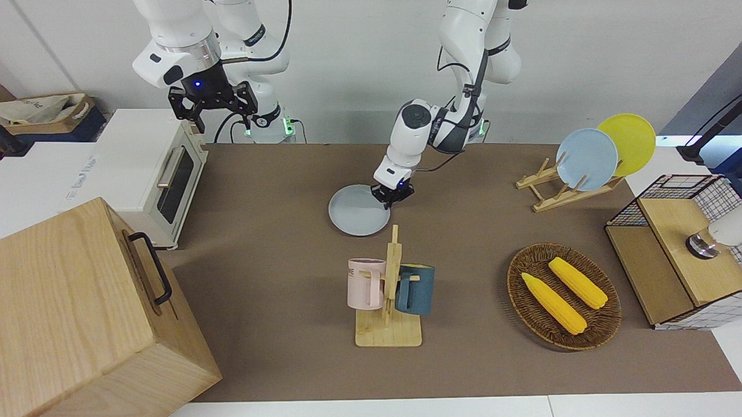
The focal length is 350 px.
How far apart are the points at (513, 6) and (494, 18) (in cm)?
15.5
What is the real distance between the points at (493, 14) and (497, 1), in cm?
14.0
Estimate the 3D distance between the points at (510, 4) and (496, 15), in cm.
14.8
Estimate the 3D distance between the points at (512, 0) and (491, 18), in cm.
16.4
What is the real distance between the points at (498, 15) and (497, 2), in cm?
14.1
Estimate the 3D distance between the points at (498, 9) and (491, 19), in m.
0.127
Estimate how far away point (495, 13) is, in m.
0.978
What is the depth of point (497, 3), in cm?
85.9
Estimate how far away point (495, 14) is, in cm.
98.1
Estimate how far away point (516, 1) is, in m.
0.835
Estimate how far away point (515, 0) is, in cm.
83.3
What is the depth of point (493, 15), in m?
0.986
